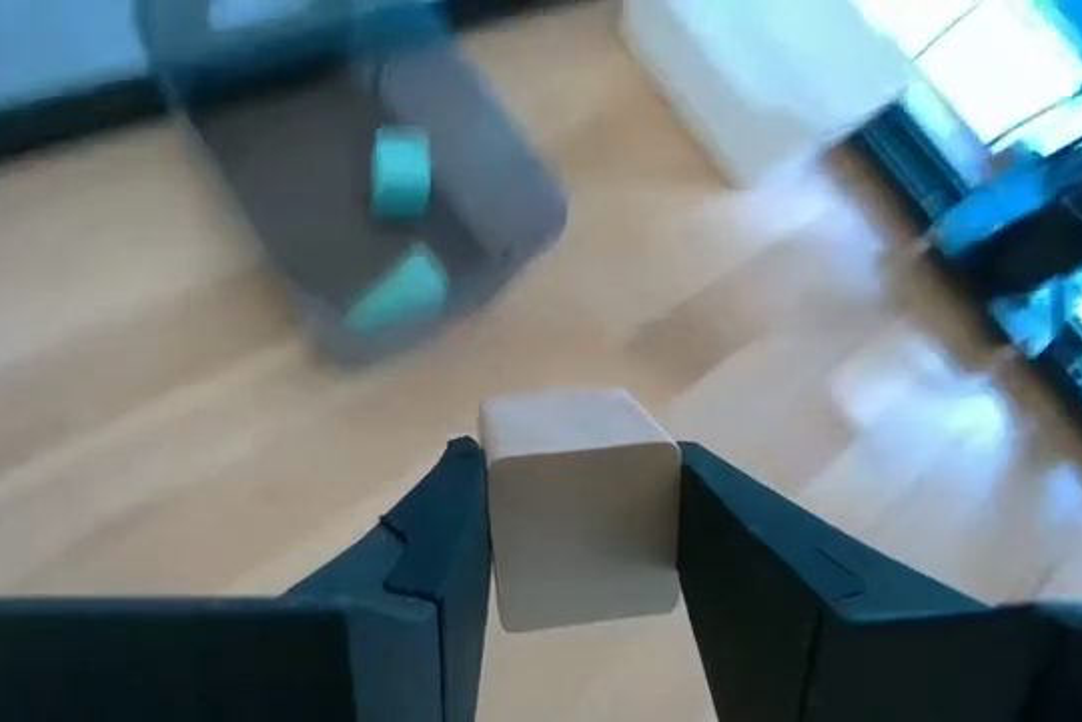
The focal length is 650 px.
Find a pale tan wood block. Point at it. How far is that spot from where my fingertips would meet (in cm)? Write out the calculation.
Where the fingertips would meet: at (576, 483), depth ≈ 11.0 cm
Pale tan wood block: at (576, 526), depth ≈ 10.2 cm
Ahead = object depth − fingertip depth = 10.2 − 11.0 = -0.8 cm
Right of the fingertips ≈ -0.1 cm
Down from the fingertips ≈ 0.5 cm
Total distance = √(ahead² + right² + down²) = √((-0.8)² + (-0.1)² + 0.5²) = 0.9 cm
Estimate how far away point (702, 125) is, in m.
0.499
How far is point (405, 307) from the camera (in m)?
0.327
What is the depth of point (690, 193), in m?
0.470
